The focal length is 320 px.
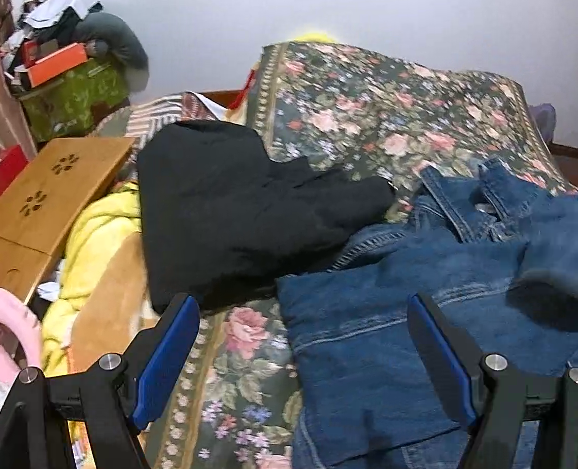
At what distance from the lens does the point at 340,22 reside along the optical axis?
118.1cm

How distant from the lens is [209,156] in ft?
1.252

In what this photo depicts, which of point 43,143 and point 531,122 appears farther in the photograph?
point 43,143

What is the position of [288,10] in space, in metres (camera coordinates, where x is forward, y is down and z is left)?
(1.158, -1.001, 0.013)

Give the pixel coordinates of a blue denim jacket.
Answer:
(482,336)

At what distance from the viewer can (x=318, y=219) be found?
0.319 meters

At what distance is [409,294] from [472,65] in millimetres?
1538

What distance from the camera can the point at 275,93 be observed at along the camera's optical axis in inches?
21.98

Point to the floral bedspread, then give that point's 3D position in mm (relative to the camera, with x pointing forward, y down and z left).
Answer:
(384, 114), at (487, -201, -160)

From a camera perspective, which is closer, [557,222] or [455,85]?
[557,222]

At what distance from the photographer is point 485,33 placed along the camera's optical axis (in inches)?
42.50

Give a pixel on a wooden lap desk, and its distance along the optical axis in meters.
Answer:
(40,202), 0.515 meters

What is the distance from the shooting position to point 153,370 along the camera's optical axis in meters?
0.074

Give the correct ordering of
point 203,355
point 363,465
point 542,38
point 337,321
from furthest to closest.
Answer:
point 542,38 > point 203,355 > point 337,321 > point 363,465

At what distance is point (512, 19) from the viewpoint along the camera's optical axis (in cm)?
98.5

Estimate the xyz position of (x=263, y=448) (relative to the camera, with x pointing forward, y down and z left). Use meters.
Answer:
(0.220, 0.180, 0.023)

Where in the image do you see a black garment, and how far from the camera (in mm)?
[240, 212], 325 mm

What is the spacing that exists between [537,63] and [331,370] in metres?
1.857

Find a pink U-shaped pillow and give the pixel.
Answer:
[6, 336]

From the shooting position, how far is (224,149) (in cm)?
40.4

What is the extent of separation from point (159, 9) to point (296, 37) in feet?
2.291

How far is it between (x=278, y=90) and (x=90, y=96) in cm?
109.5
